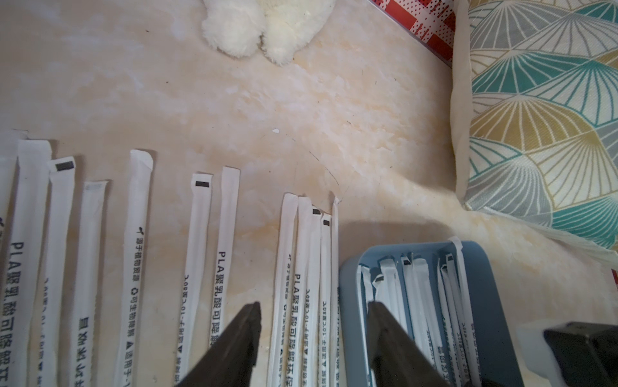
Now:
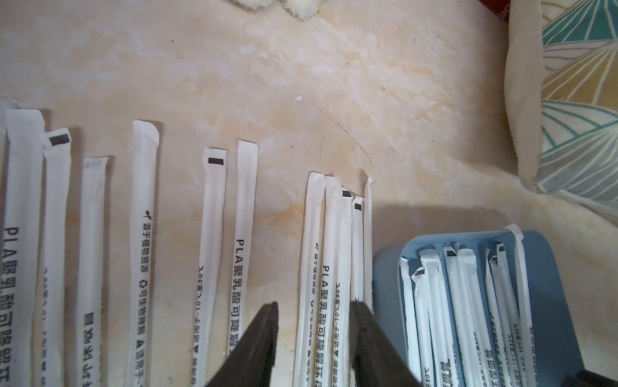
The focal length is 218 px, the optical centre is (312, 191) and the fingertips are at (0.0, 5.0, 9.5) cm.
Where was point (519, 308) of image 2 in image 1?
[463, 309]
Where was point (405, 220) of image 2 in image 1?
[368, 234]
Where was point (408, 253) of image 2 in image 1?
[371, 263]
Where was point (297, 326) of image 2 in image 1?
[272, 328]
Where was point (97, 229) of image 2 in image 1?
[94, 243]
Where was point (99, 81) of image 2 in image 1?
[101, 116]
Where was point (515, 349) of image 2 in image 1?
[463, 346]
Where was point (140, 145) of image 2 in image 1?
[136, 171]
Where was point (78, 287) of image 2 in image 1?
[75, 295]
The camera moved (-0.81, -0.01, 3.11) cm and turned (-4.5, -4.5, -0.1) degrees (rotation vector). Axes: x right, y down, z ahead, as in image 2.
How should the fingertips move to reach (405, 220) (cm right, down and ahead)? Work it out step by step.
Match in image 1: (368, 234)
Lens distortion: small
With the camera's turn undone = (368, 234) rotated by (4.5, 4.5, 0.1) degrees = (386, 217)
Disparity in x = 386 - 405 = -19 px
Pixels from centre = 386 - 312 = 74 px
Depth = (focal length * move right - pixels from centre * move ahead) / disparity = (218 * (-0.81) - 74 * 3.11) / (-19) = (-176.58 - 230.14) / (-19) = -406.72 / (-19) = 21.4 cm
Right of the camera: about 9.2 cm
Down from the camera: about 2.7 cm
From the fingertips = (right, down, depth) - fingertips = (9.2, 2.7, 21.4) - (0.0, 5.0, 9.5) = (9.2, -2.3, 11.9) cm
Between the fingers? no
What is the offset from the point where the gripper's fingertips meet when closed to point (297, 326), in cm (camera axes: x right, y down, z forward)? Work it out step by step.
Match in image 1: (272, 328)
Lens distortion: small
With the camera's turn undone = (272, 328) rotated by (4.5, 4.5, 0.1) degrees = (291, 304)
Disparity in y = 304 - 326 = -22 px
Pixels from centre = 304 - 191 = 113 px
Depth = (focal length * move down - pixels from centre * move ahead) / disparity = (218 * (-0.01) - 113 * 3.11) / (-22) = (-2.18 - 351.43) / (-22) = -353.61 / (-22) = 16.1 cm
Right of the camera: about -1.1 cm
Down from the camera: about 9.4 cm
From the fingertips = (right, down, depth) - fingertips = (-1.1, 9.4, 16.1) - (0.0, 5.0, 9.5) = (-1.1, 4.4, 6.6) cm
Between the fingers? no
